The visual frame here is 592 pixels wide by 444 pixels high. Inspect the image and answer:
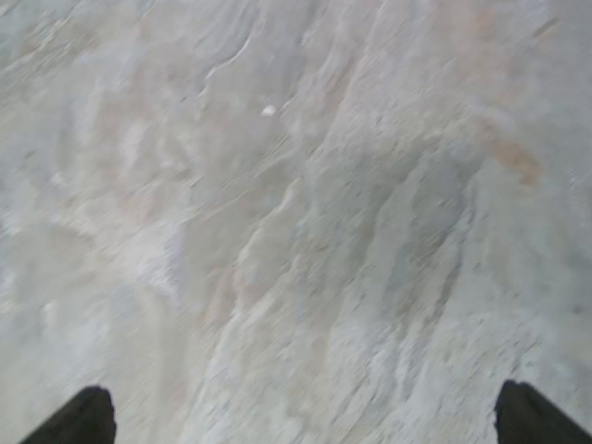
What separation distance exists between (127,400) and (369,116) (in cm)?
22.7

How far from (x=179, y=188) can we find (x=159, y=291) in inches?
2.63

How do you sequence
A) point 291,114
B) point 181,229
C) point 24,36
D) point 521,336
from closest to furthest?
point 521,336 < point 181,229 < point 291,114 < point 24,36

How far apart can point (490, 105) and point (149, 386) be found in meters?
0.280

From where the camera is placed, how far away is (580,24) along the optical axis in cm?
29.8

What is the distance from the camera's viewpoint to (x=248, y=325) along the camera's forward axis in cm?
24.5

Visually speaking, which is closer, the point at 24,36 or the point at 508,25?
the point at 508,25

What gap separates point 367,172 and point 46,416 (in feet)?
0.775

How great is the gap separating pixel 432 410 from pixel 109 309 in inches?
7.77

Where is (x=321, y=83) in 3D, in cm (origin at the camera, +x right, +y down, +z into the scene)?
(1.9, -9.8, 29.6)

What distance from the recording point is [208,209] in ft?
0.889

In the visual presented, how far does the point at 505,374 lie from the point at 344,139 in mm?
164

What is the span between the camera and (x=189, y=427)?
229 millimetres

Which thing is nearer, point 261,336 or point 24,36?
point 261,336

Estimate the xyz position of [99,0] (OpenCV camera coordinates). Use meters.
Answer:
(-0.180, -0.189, 0.347)

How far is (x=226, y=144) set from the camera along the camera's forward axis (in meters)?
0.286

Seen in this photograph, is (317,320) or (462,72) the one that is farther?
(462,72)

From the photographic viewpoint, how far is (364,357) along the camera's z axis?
0.239 m

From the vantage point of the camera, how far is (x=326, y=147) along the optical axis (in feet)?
0.915

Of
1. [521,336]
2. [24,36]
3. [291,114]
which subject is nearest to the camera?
[521,336]

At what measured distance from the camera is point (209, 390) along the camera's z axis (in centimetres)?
23.4

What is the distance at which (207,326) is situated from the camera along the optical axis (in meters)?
0.245

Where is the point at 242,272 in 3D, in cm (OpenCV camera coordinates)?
(-3.4, 2.8, 25.5)
